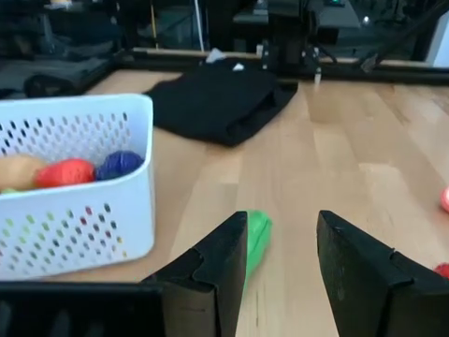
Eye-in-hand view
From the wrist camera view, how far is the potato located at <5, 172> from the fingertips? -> 287 mm
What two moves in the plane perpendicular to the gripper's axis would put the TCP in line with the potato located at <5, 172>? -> left: 237 mm / down: 38 mm
